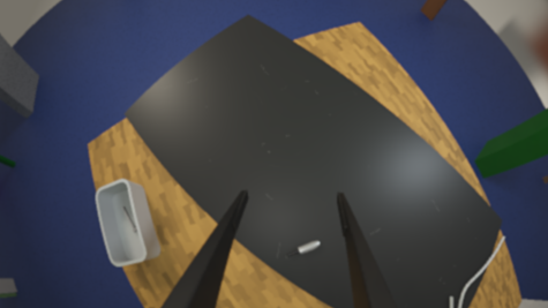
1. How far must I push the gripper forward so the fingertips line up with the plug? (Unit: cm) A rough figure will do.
Around 2 cm.
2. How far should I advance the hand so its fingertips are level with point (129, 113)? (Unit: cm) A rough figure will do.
Around 11 cm.
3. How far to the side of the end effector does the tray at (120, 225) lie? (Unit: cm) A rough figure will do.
Left by 23 cm.
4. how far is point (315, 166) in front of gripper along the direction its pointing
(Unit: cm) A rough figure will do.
Around 10 cm.
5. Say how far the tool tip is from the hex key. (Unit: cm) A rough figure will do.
Around 22 cm.
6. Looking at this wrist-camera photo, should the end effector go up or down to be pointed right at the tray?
Down.
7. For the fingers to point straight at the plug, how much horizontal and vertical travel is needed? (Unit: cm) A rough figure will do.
Right by 1 cm, down by 9 cm.
